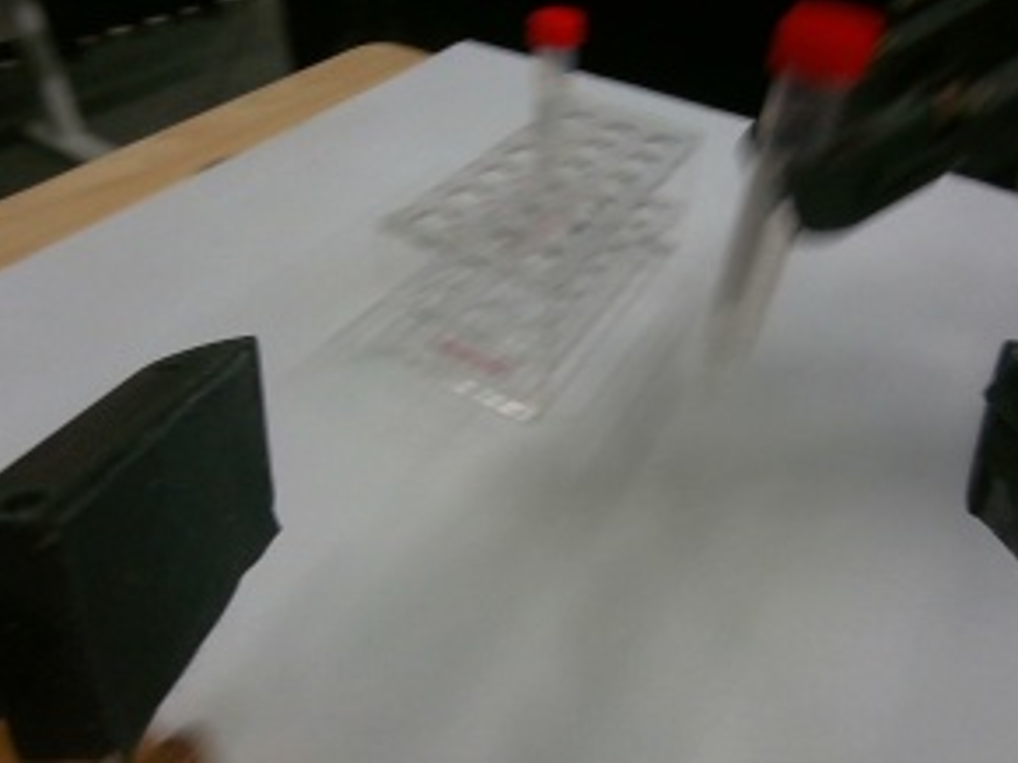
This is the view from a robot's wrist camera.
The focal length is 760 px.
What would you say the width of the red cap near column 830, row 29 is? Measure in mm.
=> 21 mm
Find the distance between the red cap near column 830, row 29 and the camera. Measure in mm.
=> 169 mm
